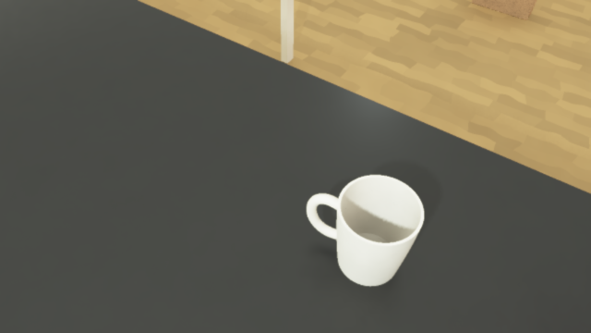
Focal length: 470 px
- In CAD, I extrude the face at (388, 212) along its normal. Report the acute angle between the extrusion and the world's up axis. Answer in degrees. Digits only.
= 85
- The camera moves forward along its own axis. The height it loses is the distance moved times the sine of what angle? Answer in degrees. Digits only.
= 50
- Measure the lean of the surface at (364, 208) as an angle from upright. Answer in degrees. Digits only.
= 5
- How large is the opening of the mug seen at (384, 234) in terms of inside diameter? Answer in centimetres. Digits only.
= 7.3
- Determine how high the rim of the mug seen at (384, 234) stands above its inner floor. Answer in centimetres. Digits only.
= 8.7
